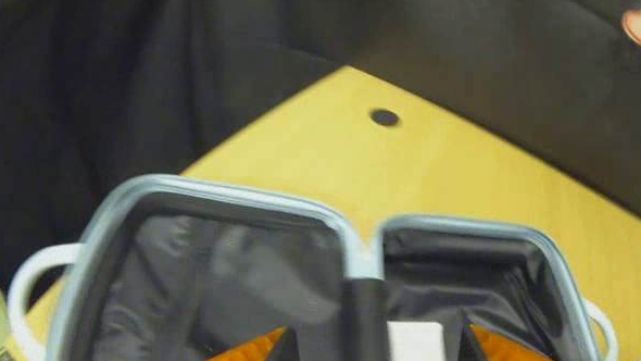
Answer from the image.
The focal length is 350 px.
What distance separates pixel (x=302, y=237) from the camera, in mm? Roughly is fine. Tell me briefly.
Roughly 299 mm.
What's the range from the camera to pixel (x=593, y=150), in mm? Roughly is fine. Tell me briefly.
504 mm.
Which is nearer in depth, pixel (x=242, y=83) or pixel (x=369, y=360)? Tell me briefly.
Pixel (x=369, y=360) is closer.
Which of pixel (x=371, y=128) or pixel (x=186, y=226) is the shorter distance from the camera? Tell me briefly.
Pixel (x=186, y=226), by the look of it.
Give me the depth of pixel (x=470, y=191). Report lengths in mm. Roughly is fine. Tell me briefly.
481 mm from the camera.
